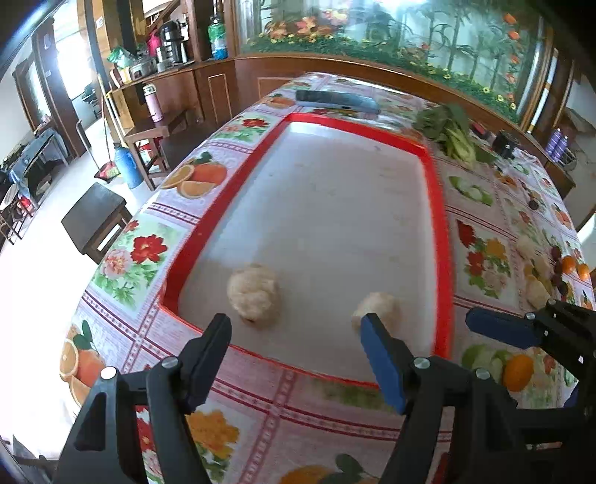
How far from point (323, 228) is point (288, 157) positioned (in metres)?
0.116

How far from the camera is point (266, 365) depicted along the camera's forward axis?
0.145 metres

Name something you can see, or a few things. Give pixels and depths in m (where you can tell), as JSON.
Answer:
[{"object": "small black box", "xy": [505, 143]}, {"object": "dark flat case", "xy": [337, 100], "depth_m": 0.360}, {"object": "red-rimmed tray", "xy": [443, 238], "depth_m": 0.174}]

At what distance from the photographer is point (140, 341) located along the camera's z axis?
0.473 ft

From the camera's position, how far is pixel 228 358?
146 mm

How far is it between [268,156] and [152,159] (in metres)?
1.491

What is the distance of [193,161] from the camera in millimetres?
251

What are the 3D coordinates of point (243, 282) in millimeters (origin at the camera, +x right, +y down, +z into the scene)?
(-34, 17, 145)

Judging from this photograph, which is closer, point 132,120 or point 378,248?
point 378,248

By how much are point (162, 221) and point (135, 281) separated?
67 millimetres

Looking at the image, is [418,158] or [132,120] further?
[132,120]

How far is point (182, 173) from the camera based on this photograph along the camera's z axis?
0.238 metres

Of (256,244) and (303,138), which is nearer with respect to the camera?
(256,244)

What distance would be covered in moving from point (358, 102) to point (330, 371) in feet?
1.492

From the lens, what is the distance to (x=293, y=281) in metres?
0.176

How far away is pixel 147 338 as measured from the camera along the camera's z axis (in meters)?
0.146

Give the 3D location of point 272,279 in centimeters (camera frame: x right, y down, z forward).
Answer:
(-1.5, 1.5, 14.7)

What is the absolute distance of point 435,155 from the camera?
0.961 ft
